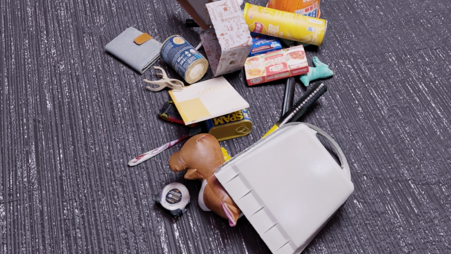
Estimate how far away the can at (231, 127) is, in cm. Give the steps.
Edge pixels: (208, 132), (250, 120)
Actual size across the line of sight ~ 10.1 cm
Size in pixels = sqrt((250 - 208)**2 + (132 - 120)**2) = 44 px
Focal length ~ 490 px
Depth = focal length * actual size / size in pixels = 490 * 10.1 / 44 = 112.5 cm
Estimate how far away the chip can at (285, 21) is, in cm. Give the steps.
Edge pixels: (243, 15), (325, 33)
Actual size across the line of sight ~ 21.5 cm
Size in pixels = sqrt((325 - 243)**2 + (33 - 15)**2) = 84 px
Depth = focal length * actual size / size in pixels = 490 * 21.5 / 84 = 125.4 cm
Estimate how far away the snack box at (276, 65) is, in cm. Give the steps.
Edge pixels: (244, 72), (306, 58)
Actual size across the line of sight ~ 15.6 cm
Size in pixels = sqrt((306 - 244)**2 + (72 - 58)**2) = 64 px
Depth = focal length * actual size / size in pixels = 490 * 15.6 / 64 = 119.4 cm
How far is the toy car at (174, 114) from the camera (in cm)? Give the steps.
Edge pixels: (165, 102), (194, 126)
Actual size across the line of sight ~ 9.0 cm
Size in pixels = sqrt((194 - 165)**2 + (126 - 102)**2) = 38 px
Depth = focal length * actual size / size in pixels = 490 * 9.0 / 38 = 116.1 cm
